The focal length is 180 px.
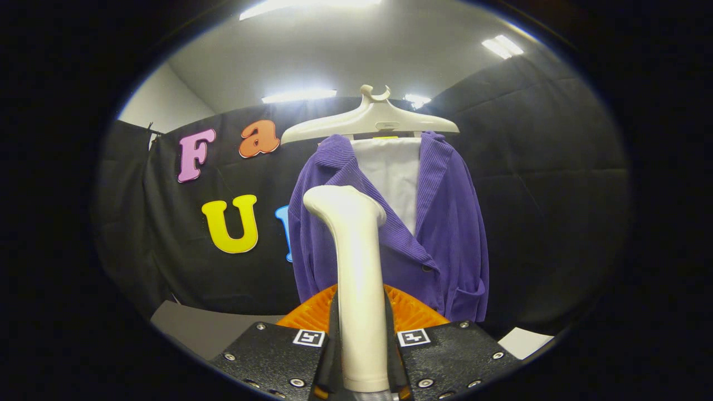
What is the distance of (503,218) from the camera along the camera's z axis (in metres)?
0.590

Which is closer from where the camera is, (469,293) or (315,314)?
(315,314)

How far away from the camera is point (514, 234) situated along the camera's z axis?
1.738 ft

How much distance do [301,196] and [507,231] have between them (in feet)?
2.520

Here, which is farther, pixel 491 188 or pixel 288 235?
pixel 288 235

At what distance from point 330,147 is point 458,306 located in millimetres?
434

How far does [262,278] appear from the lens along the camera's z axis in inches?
28.33

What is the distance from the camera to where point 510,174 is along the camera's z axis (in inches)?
20.80

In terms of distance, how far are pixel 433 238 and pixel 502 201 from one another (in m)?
0.554

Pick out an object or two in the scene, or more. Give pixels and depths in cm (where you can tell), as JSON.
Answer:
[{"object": "white shirt", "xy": [397, 172], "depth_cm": 30.7}, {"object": "white hanger", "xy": [371, 120]}, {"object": "purple jacket", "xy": [445, 234], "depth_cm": 29.7}, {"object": "white garment steamer", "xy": [356, 267]}]

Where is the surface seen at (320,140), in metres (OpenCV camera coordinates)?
(-0.077, -0.144, 0.314)

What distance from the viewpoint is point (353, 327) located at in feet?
0.268

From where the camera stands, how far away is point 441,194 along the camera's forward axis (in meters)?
0.294

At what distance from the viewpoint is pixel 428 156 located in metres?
0.294

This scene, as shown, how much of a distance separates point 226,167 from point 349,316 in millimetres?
943

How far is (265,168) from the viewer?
77.1 cm

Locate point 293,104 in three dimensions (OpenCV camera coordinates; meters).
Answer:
(-0.387, -0.675, 0.829)

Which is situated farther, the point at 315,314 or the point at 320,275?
the point at 320,275
